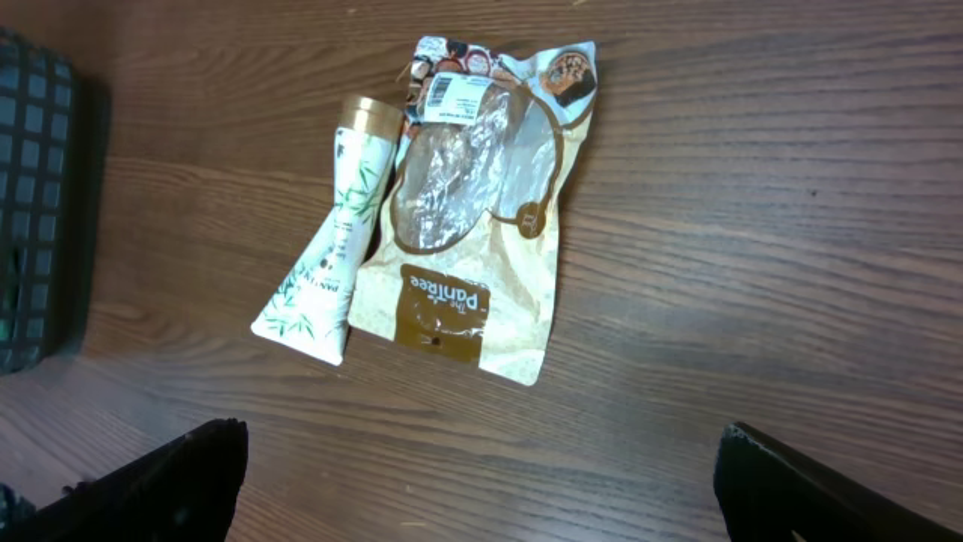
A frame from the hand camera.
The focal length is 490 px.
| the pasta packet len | 0.217 meters |
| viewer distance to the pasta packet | 0.344 meters |
